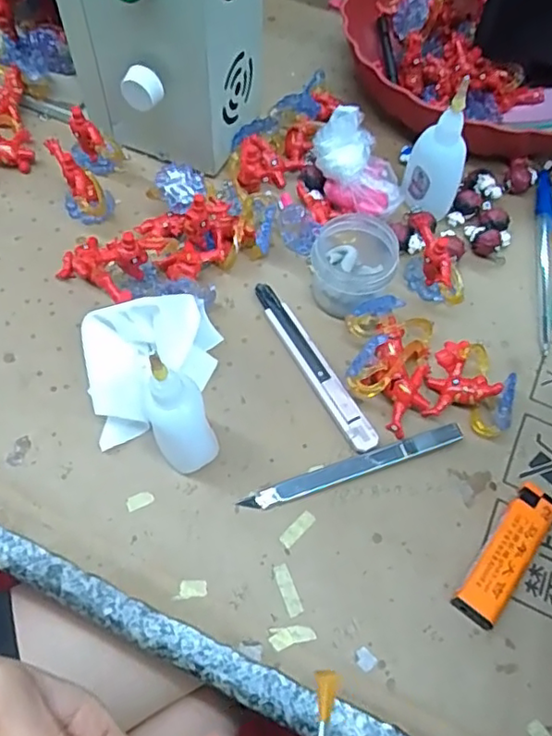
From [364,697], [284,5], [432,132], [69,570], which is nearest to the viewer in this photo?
[364,697]

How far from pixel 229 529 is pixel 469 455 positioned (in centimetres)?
14.7

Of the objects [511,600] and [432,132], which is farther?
[432,132]

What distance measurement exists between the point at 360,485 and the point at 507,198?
0.26 metres

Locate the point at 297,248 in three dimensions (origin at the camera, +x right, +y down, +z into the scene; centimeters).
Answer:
(1.5, -8.5, 42.5)

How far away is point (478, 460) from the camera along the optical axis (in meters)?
0.35

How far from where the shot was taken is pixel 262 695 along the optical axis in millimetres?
299

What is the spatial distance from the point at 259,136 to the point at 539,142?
212mm

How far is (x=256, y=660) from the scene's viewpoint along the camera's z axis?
0.30m

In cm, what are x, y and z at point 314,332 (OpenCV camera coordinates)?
(2.5, -2.3, 39.4)

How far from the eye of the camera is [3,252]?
416mm

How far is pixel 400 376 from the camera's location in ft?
1.17

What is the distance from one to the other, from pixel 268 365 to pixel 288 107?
8.56 inches

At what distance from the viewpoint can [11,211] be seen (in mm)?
437

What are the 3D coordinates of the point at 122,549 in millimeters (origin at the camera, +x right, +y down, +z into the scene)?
(-82, 97, 322)

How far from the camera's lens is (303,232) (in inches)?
16.46

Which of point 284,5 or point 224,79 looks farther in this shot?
point 284,5

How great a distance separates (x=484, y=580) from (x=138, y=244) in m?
0.28

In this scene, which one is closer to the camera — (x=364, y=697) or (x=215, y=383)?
(x=364, y=697)

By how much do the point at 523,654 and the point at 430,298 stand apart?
22.3 cm

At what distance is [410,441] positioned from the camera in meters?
0.35

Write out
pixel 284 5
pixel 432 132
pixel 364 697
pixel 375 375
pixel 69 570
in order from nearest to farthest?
pixel 364 697
pixel 69 570
pixel 375 375
pixel 432 132
pixel 284 5

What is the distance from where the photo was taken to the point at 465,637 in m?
0.31
